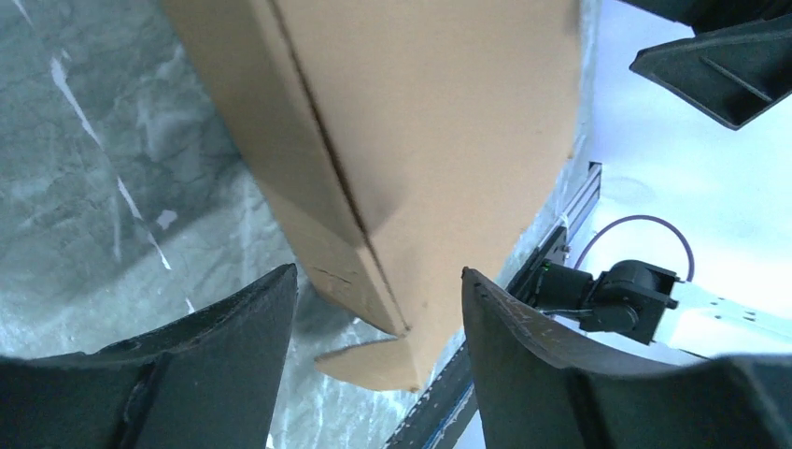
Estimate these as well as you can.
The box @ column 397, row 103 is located 6.7 cm from the end effector's fingertips.
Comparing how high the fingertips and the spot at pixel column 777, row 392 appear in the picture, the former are higher.
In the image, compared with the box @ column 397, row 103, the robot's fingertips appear lower.
